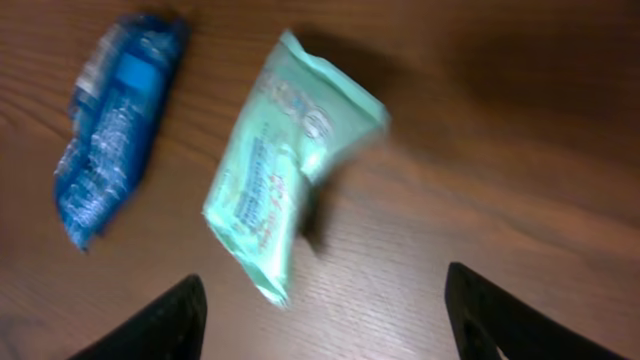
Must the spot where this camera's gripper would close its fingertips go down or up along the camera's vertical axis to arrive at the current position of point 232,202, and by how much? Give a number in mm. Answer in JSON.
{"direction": "up", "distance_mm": 22}

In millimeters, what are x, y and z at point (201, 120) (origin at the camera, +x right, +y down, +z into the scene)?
(-79, -40, 222)

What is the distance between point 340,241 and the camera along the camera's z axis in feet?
0.633

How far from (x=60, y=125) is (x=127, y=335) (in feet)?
0.967

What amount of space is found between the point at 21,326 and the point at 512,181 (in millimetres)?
457

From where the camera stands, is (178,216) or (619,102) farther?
(178,216)

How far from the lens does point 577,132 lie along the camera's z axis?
0.146 meters

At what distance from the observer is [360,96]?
14.5 cm

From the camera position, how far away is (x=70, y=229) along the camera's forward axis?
0.795ft

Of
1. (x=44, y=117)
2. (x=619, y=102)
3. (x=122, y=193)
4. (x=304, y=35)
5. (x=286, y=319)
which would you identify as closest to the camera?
(x=619, y=102)

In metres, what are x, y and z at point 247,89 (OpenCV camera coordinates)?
(-0.044, -0.057, 0.207)

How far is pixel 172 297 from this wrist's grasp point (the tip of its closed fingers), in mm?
39

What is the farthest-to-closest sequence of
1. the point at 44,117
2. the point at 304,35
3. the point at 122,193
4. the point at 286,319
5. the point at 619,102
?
the point at 44,117, the point at 122,193, the point at 286,319, the point at 304,35, the point at 619,102

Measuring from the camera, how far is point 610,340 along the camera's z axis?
14.9 centimetres

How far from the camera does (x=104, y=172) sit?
8.78 inches

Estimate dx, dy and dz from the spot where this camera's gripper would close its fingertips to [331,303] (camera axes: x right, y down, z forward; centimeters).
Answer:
(0.9, 4.2, 10.4)

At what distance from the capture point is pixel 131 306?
0.872 feet

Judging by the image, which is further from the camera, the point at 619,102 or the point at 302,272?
the point at 302,272

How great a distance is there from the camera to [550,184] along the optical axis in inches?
5.98

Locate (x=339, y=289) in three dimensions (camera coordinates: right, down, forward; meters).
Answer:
(0.014, 0.067, 0.196)

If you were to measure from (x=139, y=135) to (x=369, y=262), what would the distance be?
0.567 feet

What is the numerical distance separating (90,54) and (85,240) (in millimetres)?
147

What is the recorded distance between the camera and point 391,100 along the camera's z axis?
175 millimetres

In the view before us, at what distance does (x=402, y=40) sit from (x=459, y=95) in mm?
42

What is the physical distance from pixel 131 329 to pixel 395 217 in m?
0.142

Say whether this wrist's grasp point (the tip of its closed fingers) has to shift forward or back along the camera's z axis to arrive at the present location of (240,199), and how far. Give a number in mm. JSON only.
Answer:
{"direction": "forward", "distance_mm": 73}

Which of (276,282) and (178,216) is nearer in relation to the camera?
(276,282)
